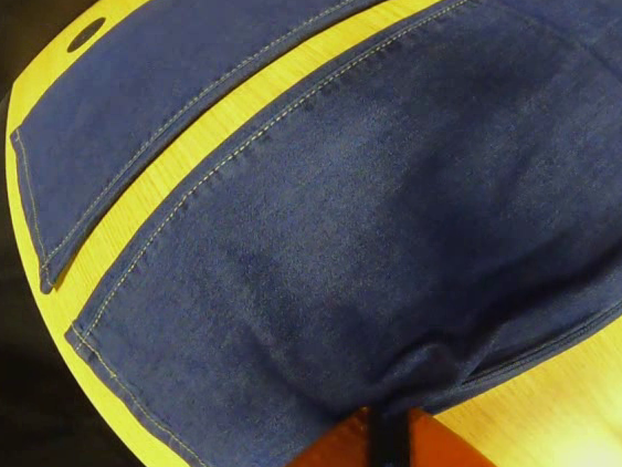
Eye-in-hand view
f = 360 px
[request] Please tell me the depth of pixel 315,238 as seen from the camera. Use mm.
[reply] 138 mm.
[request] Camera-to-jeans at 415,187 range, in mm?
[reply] 129 mm.
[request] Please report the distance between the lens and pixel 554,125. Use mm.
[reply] 115 mm.
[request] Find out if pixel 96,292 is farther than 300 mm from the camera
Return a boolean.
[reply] False
